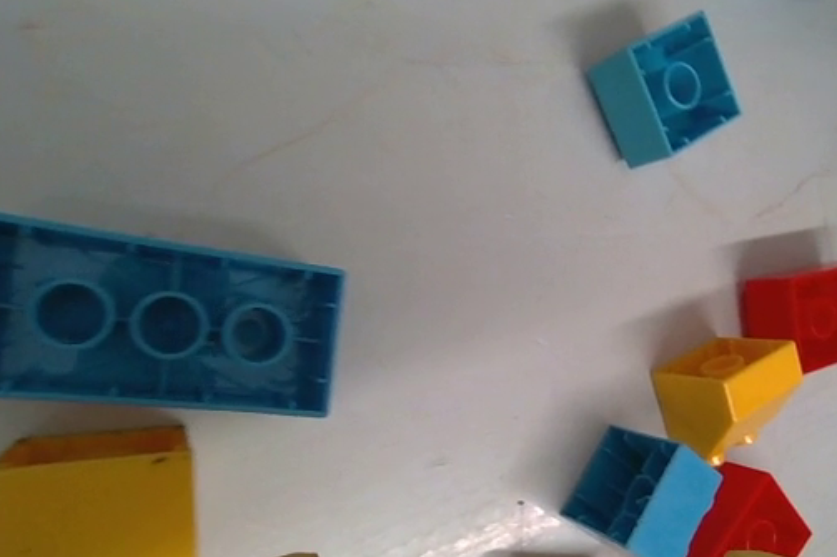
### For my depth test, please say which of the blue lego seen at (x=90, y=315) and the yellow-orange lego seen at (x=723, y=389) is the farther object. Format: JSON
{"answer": "yellow-orange lego"}

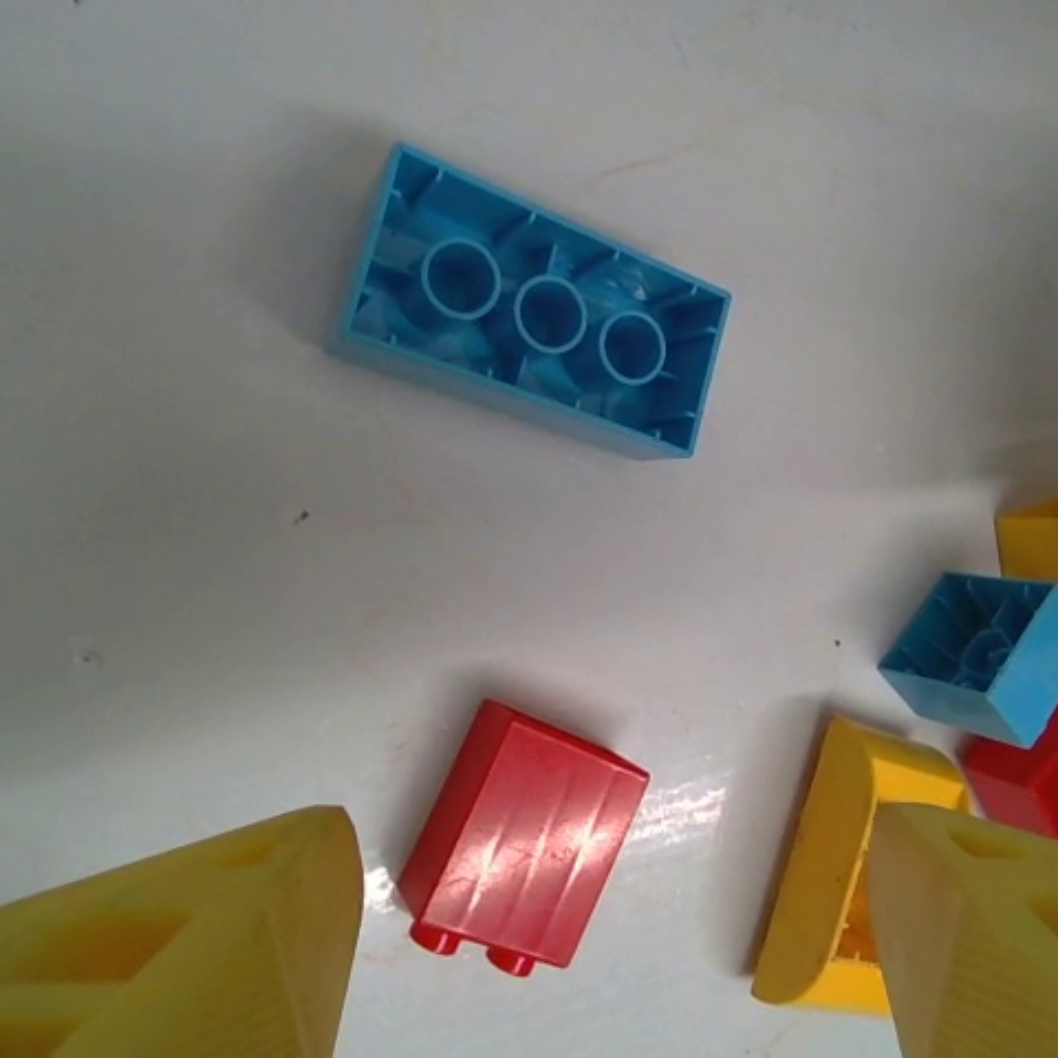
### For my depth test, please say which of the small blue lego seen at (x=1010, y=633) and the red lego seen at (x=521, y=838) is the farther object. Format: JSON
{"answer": "small blue lego"}

